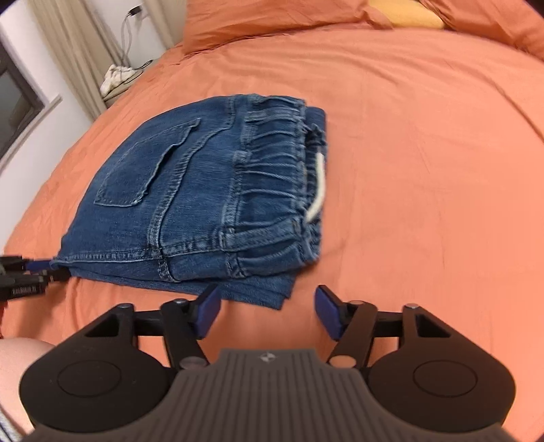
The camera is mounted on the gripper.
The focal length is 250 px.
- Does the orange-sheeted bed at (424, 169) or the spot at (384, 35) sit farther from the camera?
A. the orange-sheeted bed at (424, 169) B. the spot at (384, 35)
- B
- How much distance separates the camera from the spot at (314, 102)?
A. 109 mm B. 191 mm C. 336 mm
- C
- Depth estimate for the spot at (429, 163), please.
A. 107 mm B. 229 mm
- B
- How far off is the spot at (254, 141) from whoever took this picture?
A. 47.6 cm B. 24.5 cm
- B
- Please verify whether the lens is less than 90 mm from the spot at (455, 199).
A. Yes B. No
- B
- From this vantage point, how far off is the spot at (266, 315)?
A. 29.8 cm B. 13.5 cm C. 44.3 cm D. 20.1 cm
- D
